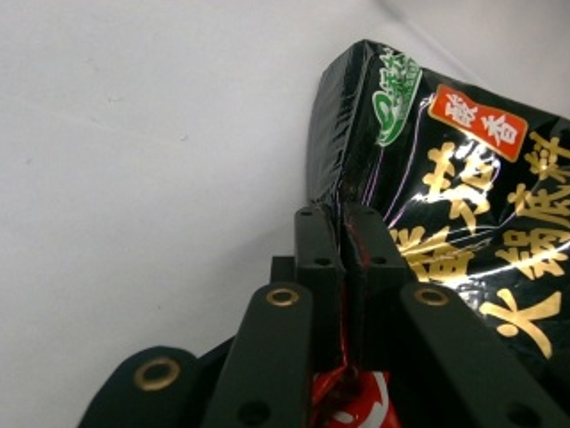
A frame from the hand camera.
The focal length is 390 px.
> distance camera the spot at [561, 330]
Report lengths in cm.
8.0 centimetres
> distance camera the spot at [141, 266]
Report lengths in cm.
11.8 centimetres
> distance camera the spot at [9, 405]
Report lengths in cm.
9.8 centimetres
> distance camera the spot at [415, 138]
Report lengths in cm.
10.4 centimetres
